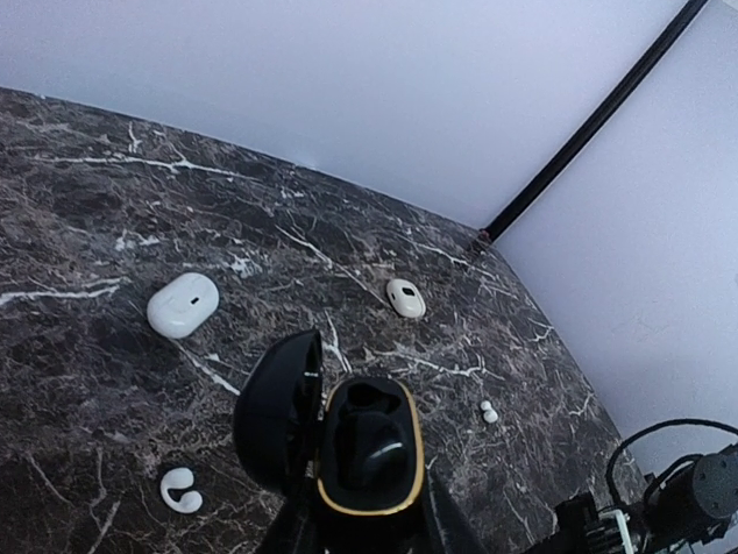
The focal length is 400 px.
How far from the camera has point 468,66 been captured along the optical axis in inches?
24.01

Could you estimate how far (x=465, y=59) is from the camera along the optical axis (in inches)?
23.42

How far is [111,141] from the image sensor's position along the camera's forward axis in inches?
14.35

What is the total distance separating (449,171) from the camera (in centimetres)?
79.7

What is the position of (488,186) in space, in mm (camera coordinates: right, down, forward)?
(278, -210, 889)

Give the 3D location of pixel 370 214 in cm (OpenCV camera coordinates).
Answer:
(0.3, -9.8, 62.5)

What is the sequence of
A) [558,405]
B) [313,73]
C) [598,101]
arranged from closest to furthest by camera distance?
[313,73], [558,405], [598,101]

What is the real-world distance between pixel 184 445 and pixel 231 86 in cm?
45.5

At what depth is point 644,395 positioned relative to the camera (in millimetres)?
698

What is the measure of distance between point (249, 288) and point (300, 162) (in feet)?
1.12

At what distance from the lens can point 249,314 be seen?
0.33m

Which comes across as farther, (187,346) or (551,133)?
(551,133)

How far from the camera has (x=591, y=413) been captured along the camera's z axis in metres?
0.64

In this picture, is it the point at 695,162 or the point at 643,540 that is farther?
the point at 695,162

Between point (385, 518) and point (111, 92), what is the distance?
0.56 meters

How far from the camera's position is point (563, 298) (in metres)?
0.88

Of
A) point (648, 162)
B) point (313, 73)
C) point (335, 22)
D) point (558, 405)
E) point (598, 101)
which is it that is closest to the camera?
point (335, 22)

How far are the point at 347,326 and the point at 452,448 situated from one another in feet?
0.54

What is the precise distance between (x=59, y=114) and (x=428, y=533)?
51.1 cm

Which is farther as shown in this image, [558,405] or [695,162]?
[695,162]

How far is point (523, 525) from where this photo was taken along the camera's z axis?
0.34m

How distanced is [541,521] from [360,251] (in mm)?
402

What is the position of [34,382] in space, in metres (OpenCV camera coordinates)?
(-0.203, 0.064, 0.177)
